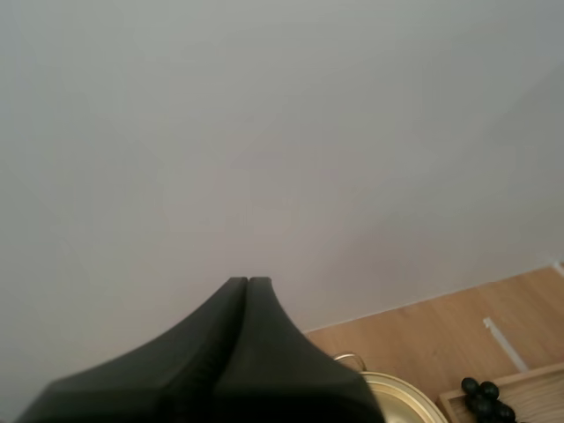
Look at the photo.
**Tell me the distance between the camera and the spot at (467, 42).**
31.7 centimetres

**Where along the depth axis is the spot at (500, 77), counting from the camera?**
34.5 centimetres

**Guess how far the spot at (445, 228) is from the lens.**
47.4 centimetres

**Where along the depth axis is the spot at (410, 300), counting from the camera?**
56.8 centimetres

